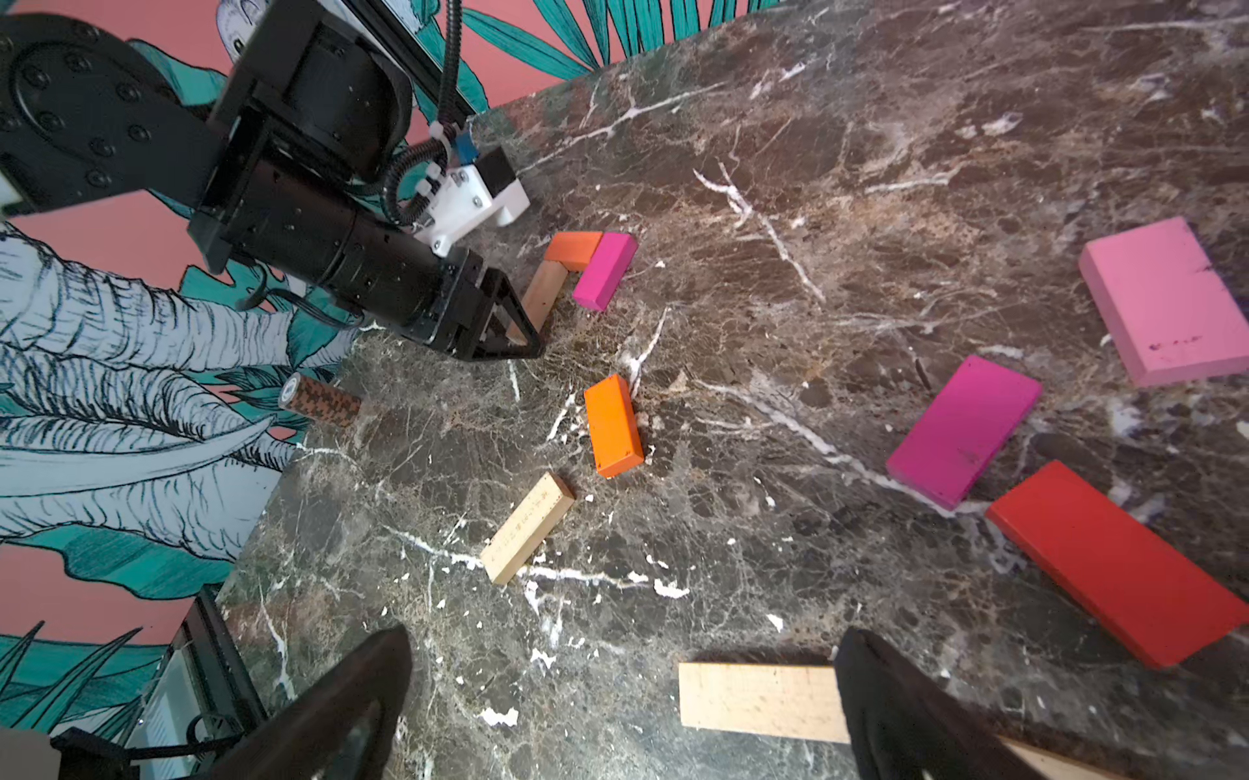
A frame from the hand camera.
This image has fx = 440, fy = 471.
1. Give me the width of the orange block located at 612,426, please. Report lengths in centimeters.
Looks like 3.3 centimetres.
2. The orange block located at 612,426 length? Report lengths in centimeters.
Looks like 6.3 centimetres.
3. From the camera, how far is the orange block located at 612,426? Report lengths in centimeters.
It's about 29.0 centimetres away.
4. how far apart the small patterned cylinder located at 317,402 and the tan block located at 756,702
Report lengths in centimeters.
About 50.0 centimetres.
